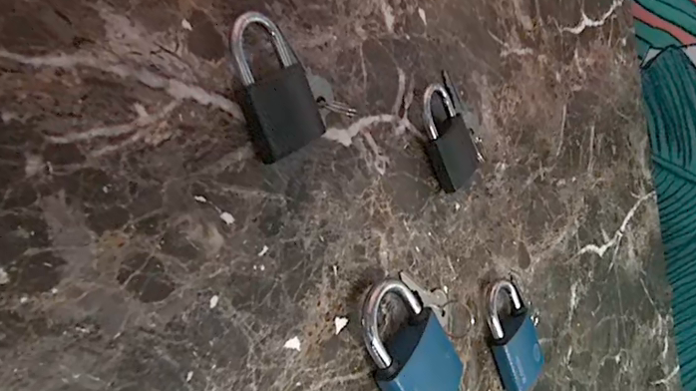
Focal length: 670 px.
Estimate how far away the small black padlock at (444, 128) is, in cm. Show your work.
Actual size ≈ 5.4 cm
Edges: (430, 86), (464, 188)
Size in pixels = √((464 - 430)² + (188 - 86)²) = 108 px
Depth = focal length · actual size / size in pixels = 670 · 5.4 / 108 = 33.5 cm
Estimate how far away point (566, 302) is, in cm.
47.6
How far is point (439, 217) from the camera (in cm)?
35.7
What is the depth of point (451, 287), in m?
0.362
